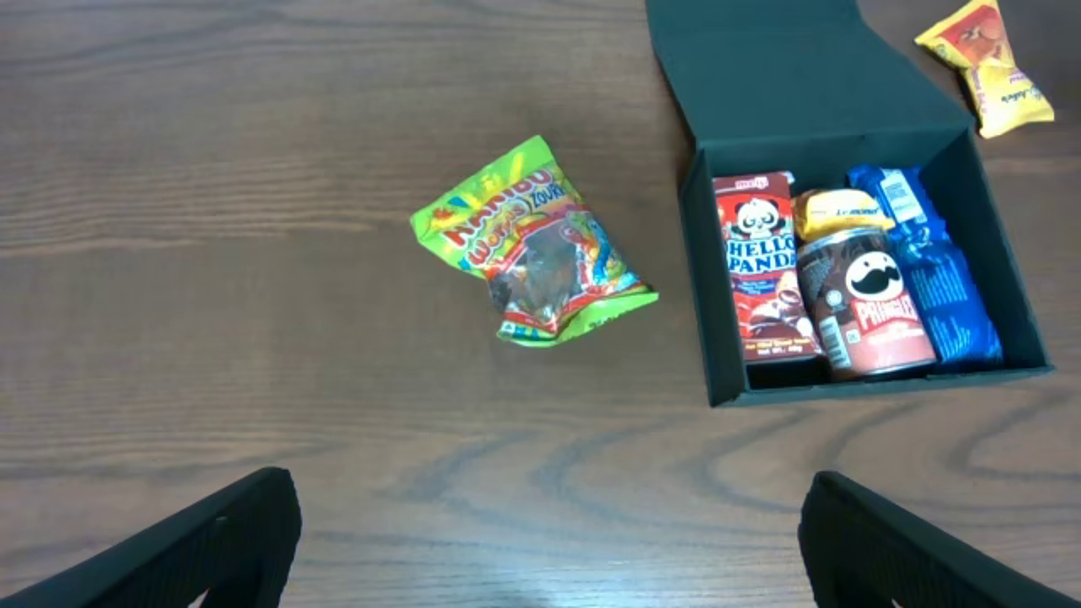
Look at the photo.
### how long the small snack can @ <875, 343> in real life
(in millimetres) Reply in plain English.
It's about 103 mm long.

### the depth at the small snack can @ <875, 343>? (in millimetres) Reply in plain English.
The small snack can @ <875, 343> sits about 362 mm away.

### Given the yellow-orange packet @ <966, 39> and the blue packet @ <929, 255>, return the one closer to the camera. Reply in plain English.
That's the blue packet.

